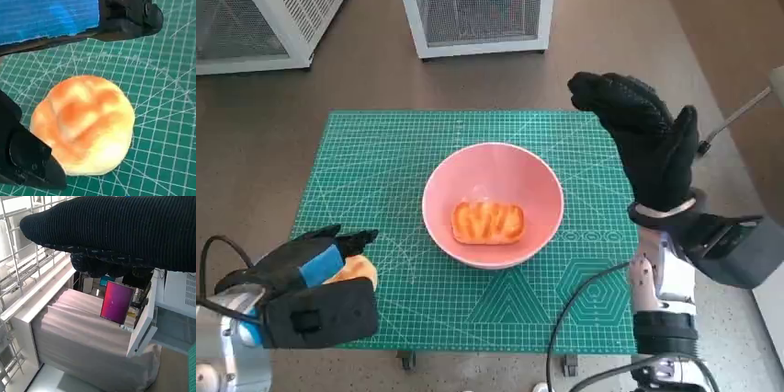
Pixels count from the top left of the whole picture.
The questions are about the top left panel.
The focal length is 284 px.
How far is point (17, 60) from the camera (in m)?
0.302
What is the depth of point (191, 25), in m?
0.277
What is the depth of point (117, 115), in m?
0.198
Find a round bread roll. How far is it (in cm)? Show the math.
Location: (83, 125)
Endpoints: (54, 85), (120, 163)
Span in the image = √((120 − 54)² + (163 − 85)²) = 102 px
Physical span ≈ 7.5 cm
Depth = focal length × physical span / span in the image = 284 × 7.5 / 102 = 20.9 cm
